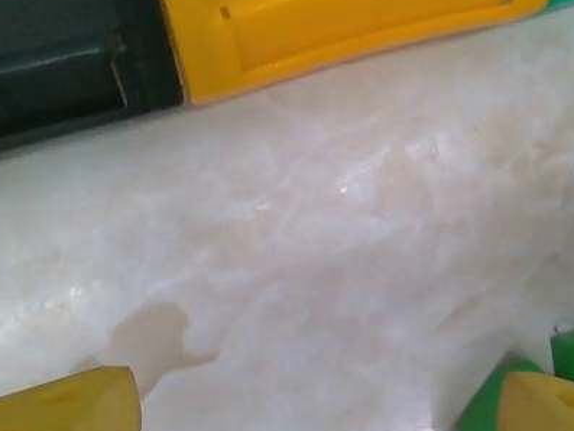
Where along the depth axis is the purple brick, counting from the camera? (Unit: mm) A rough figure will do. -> Purple brick not visible.
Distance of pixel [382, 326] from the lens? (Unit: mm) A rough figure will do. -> 205
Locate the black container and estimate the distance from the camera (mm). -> [6, 28], 177 millimetres
